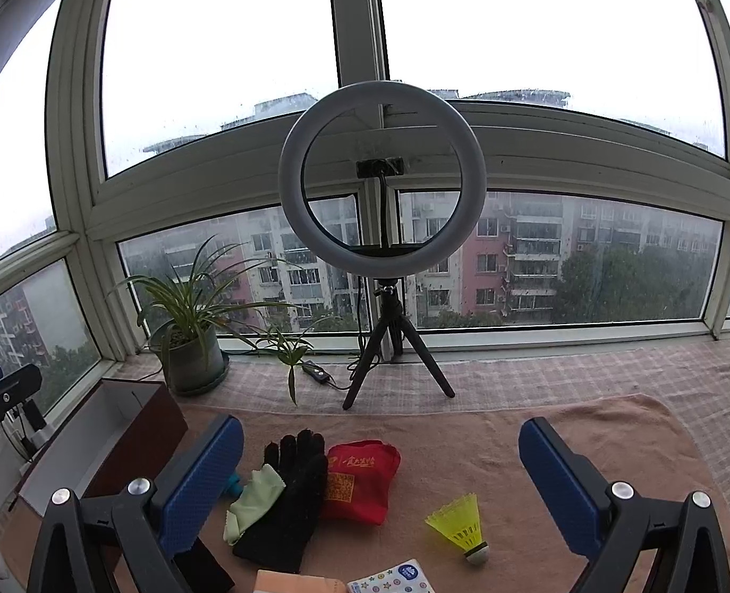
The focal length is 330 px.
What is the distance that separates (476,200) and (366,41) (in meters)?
0.324

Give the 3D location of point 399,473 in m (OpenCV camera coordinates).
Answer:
(0.044, 0.232, 0.387)

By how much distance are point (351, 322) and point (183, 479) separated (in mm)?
621

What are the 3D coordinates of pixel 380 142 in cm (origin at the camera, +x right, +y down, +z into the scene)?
(2.2, -23.8, 46.6)

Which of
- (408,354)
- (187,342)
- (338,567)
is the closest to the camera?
(338,567)

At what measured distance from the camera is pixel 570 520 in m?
0.060

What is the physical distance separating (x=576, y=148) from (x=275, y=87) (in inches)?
20.35

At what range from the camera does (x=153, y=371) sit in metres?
0.679

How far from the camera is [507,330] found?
25.37 inches

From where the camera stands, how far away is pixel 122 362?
0.719m

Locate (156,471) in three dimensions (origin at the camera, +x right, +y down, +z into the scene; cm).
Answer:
(-33.2, 26.4, 38.4)

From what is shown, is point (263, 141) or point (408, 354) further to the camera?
point (408, 354)

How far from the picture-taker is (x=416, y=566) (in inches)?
9.57

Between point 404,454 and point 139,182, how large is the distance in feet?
2.359

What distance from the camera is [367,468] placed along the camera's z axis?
0.350 m

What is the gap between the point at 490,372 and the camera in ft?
1.836

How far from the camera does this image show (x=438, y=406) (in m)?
0.501

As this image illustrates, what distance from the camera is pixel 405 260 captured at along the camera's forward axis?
43.2cm

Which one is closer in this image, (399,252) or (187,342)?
(399,252)

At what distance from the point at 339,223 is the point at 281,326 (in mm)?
266

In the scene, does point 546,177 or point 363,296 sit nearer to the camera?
point 546,177

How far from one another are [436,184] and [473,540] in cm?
50.6

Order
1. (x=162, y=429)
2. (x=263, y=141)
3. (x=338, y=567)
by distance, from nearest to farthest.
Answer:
(x=338, y=567) < (x=162, y=429) < (x=263, y=141)
